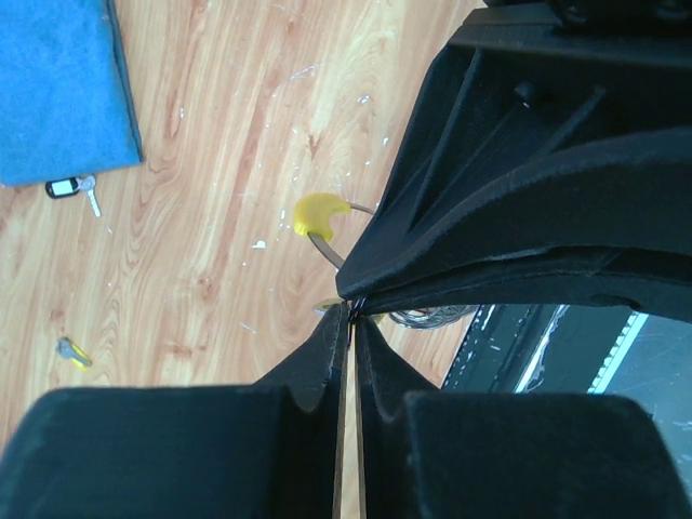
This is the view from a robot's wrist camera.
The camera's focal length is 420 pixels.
Operator: Checking: how far is pixel 38,260 from my camera right now in cm? Tell me briefly.
Robot: Its depth is about 52.4 cm.
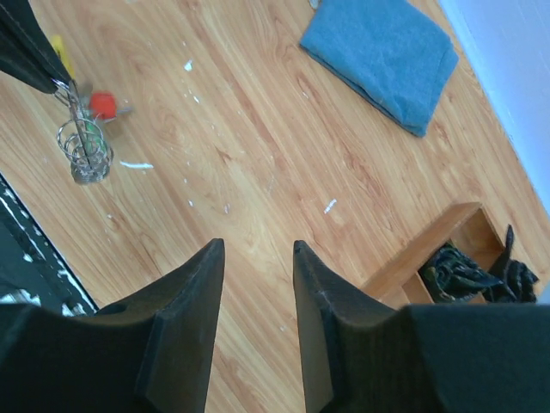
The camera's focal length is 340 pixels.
Operator: Checking: how far is pixel 430,359 from my camera right now in cm? Tell me briefly.
Robot: Its depth is about 3.1 cm.
